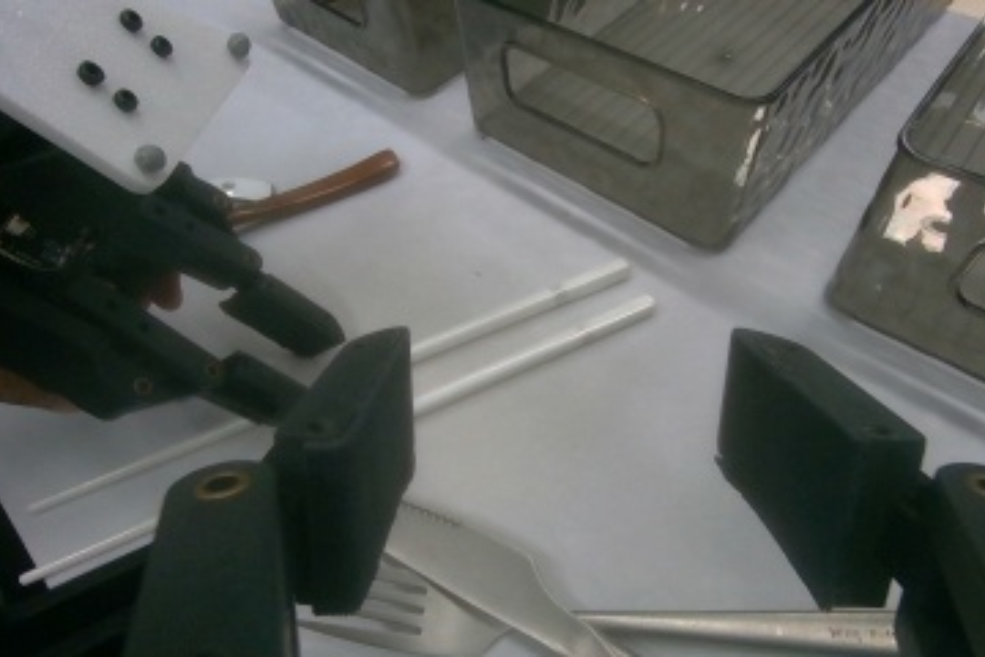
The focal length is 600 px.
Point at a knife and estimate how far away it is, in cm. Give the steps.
Pixel: (469, 565)
Edge pixels: (492, 614), (524, 557)
Size in the image = sqrt((524 - 492)**2 + (614 - 557)**2) = 65 px
True size ~ 1.9 cm
Distance from the camera = focal length * true size / size in the image = 600 * 1.9 / 65 = 17.5 cm
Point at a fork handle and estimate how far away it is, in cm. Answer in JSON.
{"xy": [753, 625], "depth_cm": 17.2}
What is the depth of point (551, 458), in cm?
21.1
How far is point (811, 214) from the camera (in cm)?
26.3
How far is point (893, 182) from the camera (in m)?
0.183
